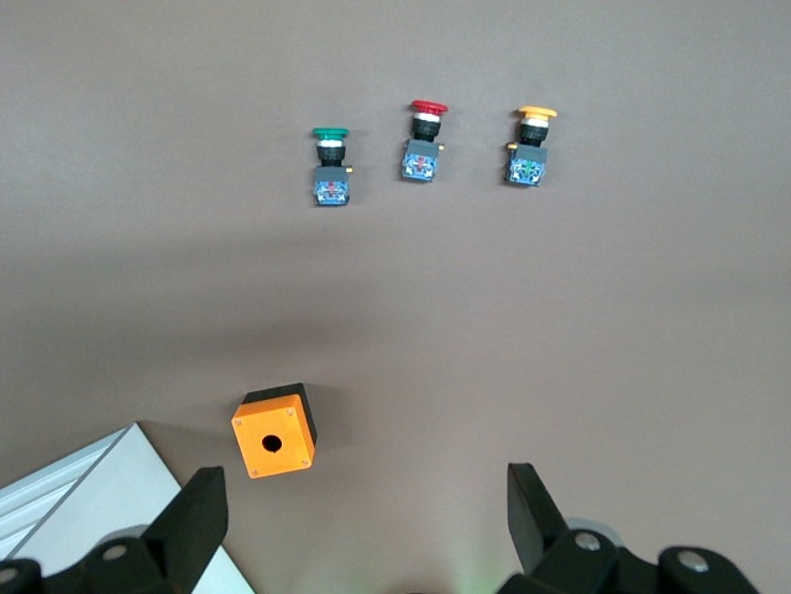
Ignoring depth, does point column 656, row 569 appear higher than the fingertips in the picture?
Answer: no
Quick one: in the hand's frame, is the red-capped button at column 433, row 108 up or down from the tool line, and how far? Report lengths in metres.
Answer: 0.212 metres up
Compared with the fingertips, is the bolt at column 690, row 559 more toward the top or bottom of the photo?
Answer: bottom
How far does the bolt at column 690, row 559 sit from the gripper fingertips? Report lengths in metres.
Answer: 0.098 metres
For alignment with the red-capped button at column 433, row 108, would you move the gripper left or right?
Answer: right
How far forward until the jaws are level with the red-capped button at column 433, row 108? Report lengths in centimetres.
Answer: 33.9 centimetres
